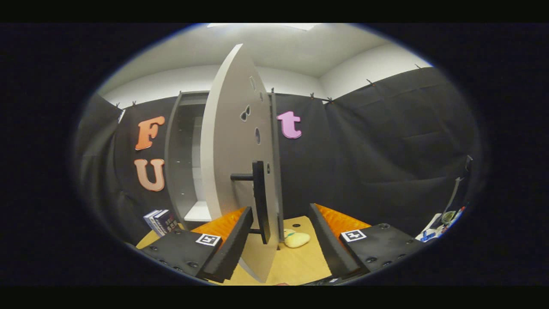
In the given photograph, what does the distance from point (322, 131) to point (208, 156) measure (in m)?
1.193

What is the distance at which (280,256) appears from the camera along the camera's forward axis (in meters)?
0.484

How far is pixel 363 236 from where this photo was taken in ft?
0.221

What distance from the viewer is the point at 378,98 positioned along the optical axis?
0.831 meters

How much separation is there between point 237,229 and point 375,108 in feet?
4.168

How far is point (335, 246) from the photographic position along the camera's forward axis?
0.226 ft

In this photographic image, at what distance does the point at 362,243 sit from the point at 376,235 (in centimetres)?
1.5

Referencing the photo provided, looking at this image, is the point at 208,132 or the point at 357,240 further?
the point at 208,132

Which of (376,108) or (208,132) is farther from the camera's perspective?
(376,108)

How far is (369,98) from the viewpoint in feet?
3.008

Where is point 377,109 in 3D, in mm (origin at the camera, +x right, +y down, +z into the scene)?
(812, -477, 864)

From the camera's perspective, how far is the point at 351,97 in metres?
1.071

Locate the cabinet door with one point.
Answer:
(233, 141)

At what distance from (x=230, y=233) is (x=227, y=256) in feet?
0.092

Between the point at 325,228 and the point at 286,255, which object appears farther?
the point at 286,255

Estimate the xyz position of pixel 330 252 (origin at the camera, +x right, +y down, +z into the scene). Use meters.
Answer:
(0.036, 0.073, 0.072)

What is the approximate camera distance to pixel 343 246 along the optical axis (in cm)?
6.7

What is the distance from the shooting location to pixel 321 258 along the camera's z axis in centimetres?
44.4

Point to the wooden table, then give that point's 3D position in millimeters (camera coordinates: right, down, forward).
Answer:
(300,261), at (92, 492, 439)
